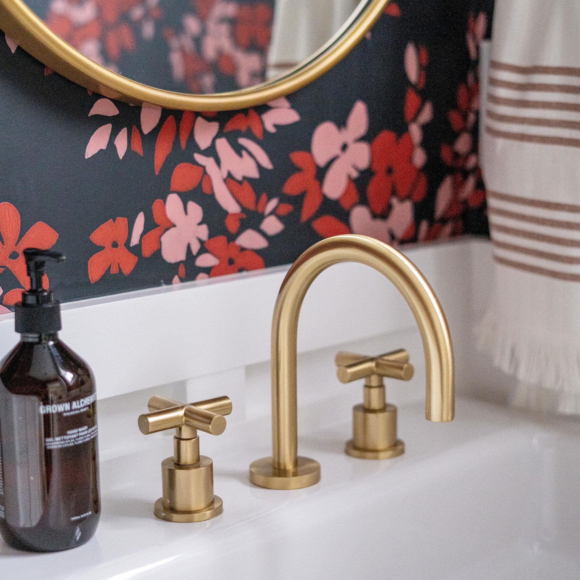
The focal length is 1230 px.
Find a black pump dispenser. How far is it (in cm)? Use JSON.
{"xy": [38, 297], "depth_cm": 86.1}
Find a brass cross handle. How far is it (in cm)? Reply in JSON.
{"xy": [187, 456], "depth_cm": 95.9}
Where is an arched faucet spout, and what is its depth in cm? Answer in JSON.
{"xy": [286, 348], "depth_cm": 99.8}
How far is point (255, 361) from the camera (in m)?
1.082
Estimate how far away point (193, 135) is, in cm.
103.4
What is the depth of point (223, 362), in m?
1.058
